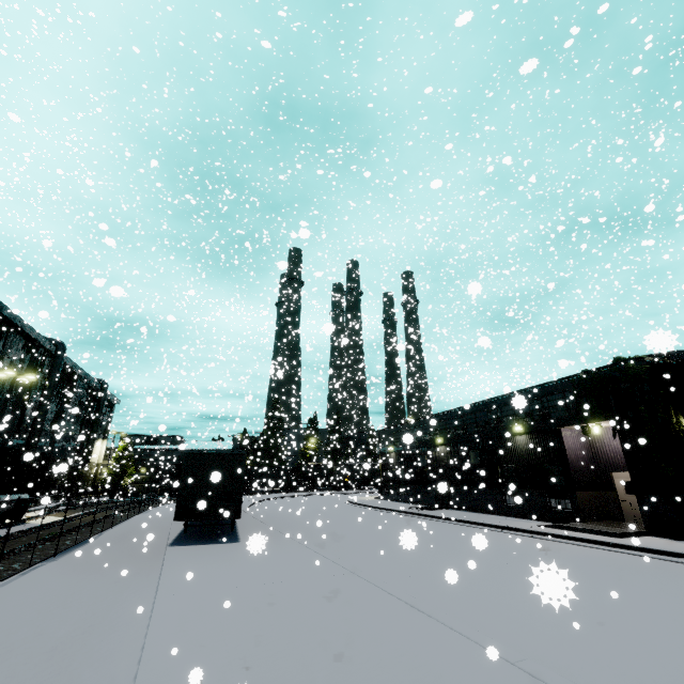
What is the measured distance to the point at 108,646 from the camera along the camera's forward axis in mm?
6594

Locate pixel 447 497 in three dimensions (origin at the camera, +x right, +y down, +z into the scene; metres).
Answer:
(8.77, 12.96, 28.50)

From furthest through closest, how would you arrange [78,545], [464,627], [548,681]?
1. [78,545]
2. [464,627]
3. [548,681]

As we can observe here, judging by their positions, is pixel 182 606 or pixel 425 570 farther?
pixel 425 570

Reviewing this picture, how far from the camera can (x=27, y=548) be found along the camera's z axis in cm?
1301

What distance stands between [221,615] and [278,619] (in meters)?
1.19

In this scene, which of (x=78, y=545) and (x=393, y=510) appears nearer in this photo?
(x=78, y=545)

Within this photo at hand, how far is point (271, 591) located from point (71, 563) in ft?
28.5

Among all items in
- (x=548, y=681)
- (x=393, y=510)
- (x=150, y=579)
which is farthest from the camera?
(x=393, y=510)

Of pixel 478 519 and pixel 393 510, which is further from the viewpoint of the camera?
pixel 393 510

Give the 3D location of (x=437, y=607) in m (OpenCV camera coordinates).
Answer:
(2.21, 6.14, 7.91)

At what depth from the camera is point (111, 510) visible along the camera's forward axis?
28891 mm

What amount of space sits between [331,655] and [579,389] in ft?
64.0

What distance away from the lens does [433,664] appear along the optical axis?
5000 mm

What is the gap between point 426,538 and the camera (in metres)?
16.8

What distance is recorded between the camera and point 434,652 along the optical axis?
5.34 metres

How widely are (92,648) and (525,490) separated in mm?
22790

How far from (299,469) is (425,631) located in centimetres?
6470

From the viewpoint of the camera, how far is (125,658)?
20.2 ft

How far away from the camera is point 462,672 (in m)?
4.78

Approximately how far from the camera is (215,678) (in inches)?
184

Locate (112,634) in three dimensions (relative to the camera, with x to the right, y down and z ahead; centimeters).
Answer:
(-474, 605, 708)

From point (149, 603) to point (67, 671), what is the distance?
3415 millimetres
